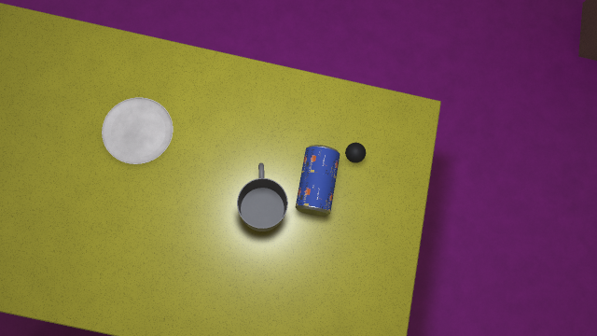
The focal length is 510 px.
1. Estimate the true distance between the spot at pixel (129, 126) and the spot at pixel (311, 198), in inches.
15 in
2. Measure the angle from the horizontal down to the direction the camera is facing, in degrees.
76 deg
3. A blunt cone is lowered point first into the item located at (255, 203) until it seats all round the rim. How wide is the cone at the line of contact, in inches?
3 in
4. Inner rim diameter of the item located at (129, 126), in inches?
5 in
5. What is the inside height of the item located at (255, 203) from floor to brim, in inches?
3 in
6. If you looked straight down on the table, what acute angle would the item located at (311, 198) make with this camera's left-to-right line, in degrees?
80 deg
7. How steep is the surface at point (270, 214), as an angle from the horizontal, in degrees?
0 deg
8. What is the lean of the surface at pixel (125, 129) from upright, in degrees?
90 deg
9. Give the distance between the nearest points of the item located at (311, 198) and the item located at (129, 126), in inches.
10 in
